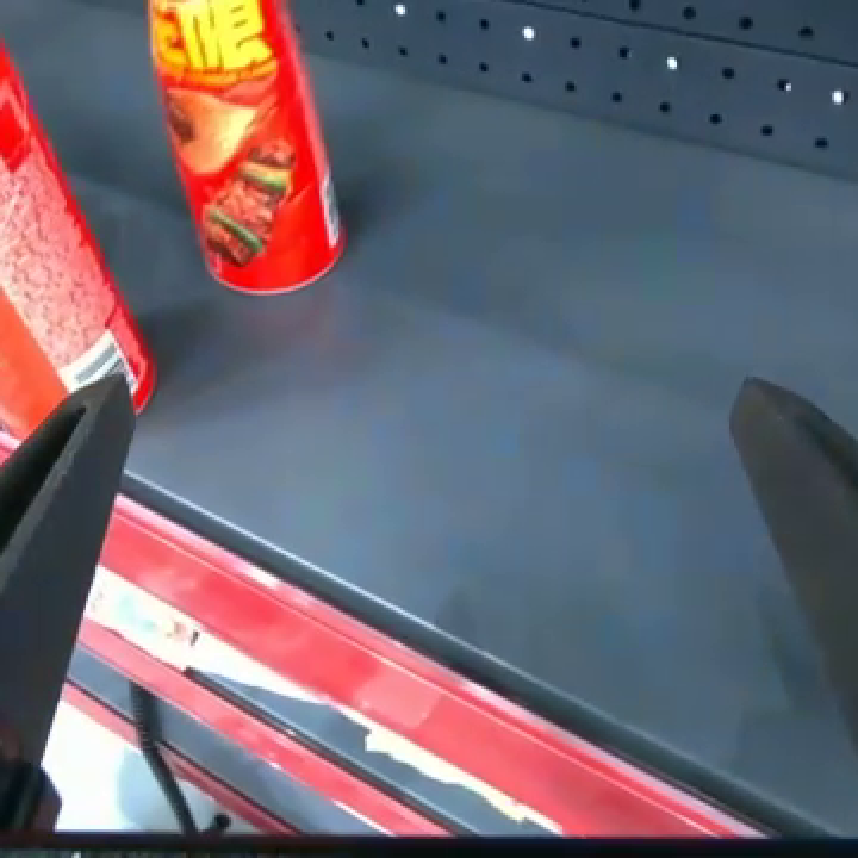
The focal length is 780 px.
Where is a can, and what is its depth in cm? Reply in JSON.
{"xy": [237, 98], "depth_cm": 26.2}
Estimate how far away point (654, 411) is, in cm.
28.4
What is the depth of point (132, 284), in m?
0.350
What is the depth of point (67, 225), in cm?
22.9
